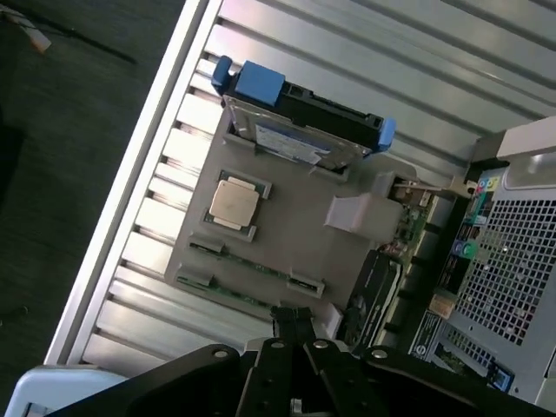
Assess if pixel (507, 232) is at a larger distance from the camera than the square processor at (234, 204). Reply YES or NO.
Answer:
NO
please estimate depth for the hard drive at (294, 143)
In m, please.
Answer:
about 0.27 metres
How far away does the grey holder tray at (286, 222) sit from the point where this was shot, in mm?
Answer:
about 363 millimetres
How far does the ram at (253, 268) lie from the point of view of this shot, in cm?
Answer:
about 35 centimetres
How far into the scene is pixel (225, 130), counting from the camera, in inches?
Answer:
about 13 inches
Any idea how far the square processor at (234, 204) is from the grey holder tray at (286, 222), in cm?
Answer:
about 6 centimetres
